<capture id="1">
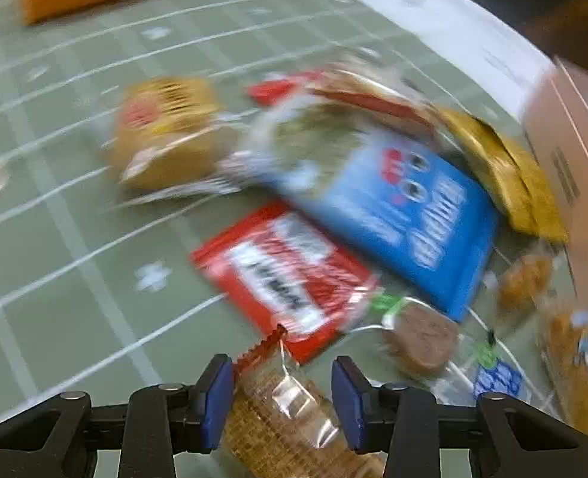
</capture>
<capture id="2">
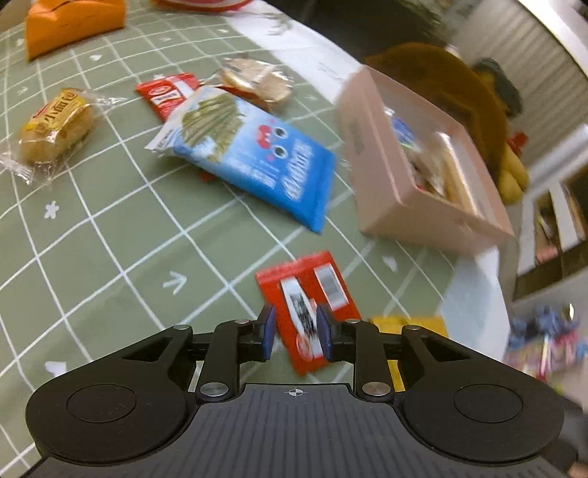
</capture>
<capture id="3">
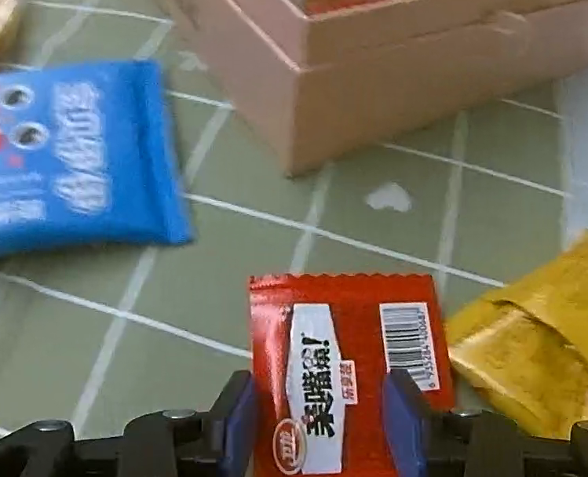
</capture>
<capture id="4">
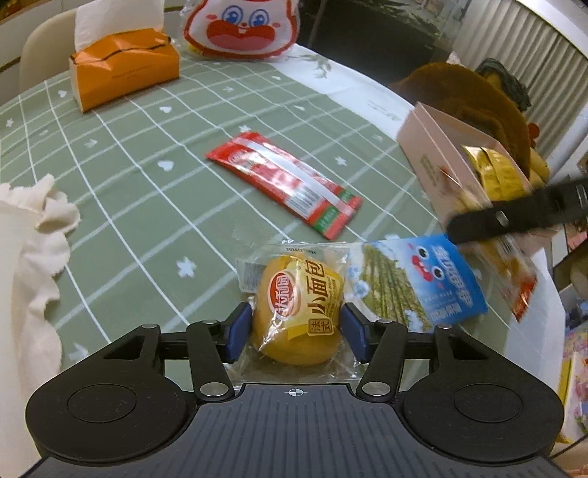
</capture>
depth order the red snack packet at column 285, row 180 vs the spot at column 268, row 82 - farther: the spot at column 268, row 82
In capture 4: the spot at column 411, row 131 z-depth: 32.0 centimeters
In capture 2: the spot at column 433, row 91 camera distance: 58.1 centimeters
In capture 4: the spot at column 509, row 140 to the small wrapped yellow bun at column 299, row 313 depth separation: 40.3 centimeters
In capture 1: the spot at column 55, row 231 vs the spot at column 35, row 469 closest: the spot at column 35, row 469
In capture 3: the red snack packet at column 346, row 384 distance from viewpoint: 14.9 centimeters
